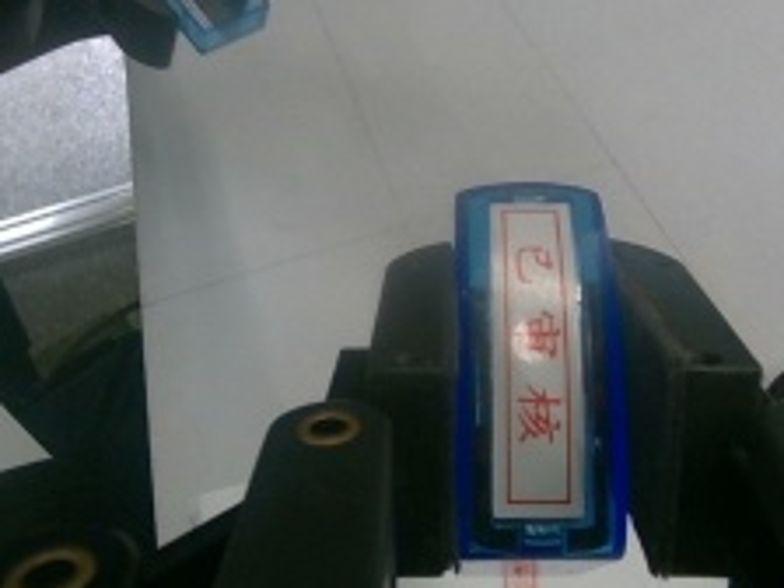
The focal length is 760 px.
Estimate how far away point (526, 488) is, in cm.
8.6
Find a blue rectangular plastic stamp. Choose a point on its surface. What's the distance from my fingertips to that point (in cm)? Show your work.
Where the fingertips would meet: pixel (520, 309), depth ≈ 11.2 cm
Blue rectangular plastic stamp: pixel (540, 432), depth ≈ 8.7 cm
Ahead = object depth - fingertip depth = 8.7 - 11.2 = -2.5 cm
Right of the fingertips ≈ 0.0 cm
Down from the fingertips ≈ 1.3 cm
Straight-line distance = √(ahead² + right² + down²) = √((-2.5)² + 0.0² + 1.3²) = 2.8 cm
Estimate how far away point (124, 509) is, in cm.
27.0
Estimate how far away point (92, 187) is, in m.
1.424
